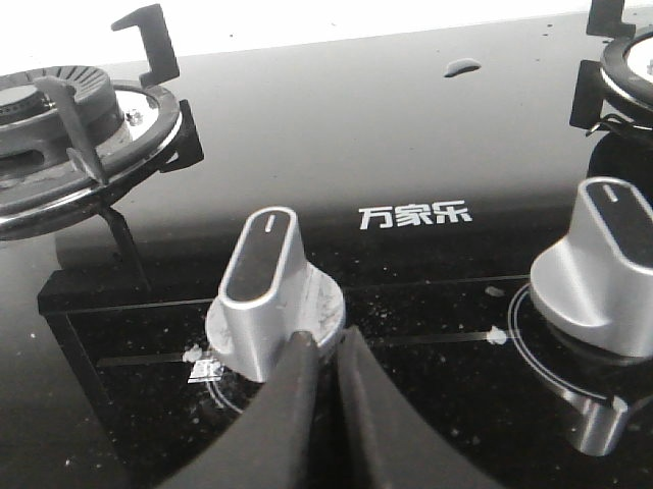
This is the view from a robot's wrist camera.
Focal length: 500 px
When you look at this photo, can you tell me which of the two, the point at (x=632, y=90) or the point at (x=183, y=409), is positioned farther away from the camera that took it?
The point at (x=632, y=90)

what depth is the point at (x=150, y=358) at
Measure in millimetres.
Roughly 171 mm

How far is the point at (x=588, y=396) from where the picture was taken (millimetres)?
Roughly 140 mm

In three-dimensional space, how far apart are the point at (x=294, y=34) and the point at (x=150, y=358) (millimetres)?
Roughly 405 mm

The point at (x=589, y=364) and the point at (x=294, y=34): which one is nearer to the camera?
The point at (x=589, y=364)

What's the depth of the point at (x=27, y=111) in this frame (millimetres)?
Roughly 277 mm

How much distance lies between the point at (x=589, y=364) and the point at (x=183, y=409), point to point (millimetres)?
Roughly 121 mm

